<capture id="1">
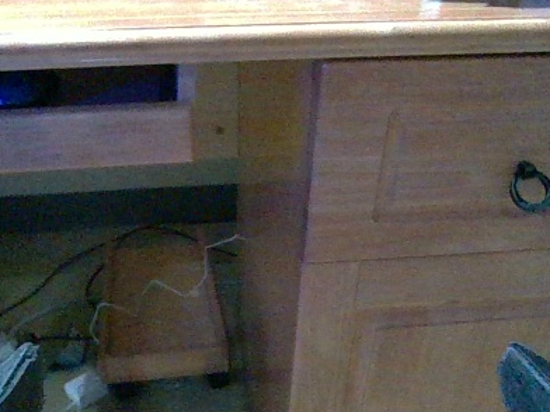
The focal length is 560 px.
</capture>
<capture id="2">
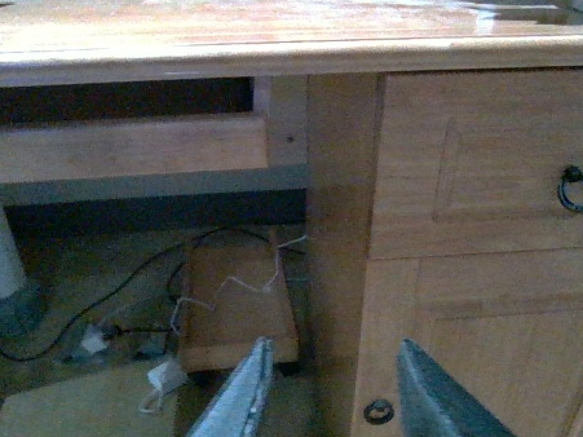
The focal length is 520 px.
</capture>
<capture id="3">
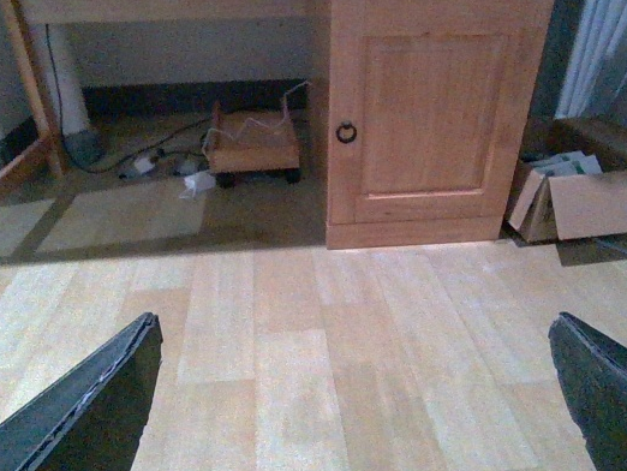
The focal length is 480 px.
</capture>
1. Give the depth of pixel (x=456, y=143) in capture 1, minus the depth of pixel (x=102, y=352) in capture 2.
-0.653m
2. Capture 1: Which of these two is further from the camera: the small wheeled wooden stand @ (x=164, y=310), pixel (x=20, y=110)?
the small wheeled wooden stand @ (x=164, y=310)
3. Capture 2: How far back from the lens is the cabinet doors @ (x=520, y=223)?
0.532m
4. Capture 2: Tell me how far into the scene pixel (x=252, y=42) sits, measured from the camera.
0.433m
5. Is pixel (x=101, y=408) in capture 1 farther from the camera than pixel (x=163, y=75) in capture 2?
yes
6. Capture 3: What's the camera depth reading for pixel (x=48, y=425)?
0.069m
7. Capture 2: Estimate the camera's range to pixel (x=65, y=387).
1.070m
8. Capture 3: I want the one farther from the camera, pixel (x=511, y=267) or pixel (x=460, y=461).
pixel (x=511, y=267)
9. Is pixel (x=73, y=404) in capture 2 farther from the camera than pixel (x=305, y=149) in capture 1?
yes
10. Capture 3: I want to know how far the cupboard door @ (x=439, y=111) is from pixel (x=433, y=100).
0.027m
